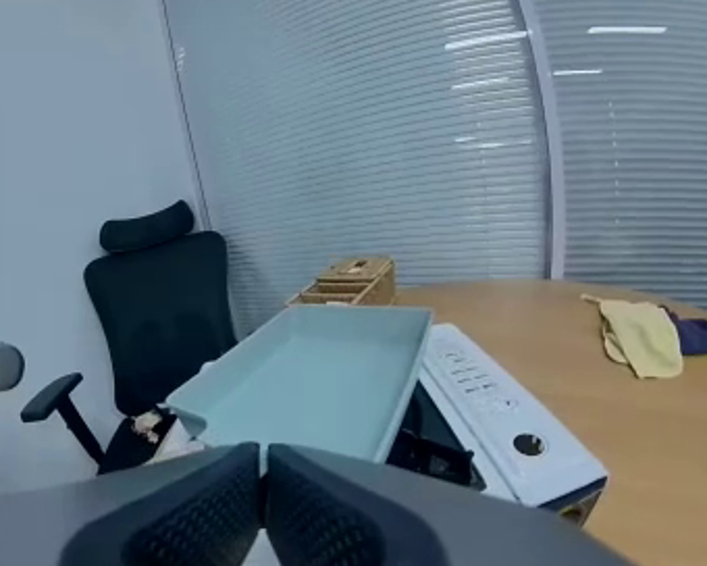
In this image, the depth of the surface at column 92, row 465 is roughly 33 inches.
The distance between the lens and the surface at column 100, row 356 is 34 inches.
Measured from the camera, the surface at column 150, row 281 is 35 inches away.
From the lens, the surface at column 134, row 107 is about 35 inches away.
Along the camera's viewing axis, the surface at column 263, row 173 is 36 inches out.
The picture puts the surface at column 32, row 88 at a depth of 22 inches.
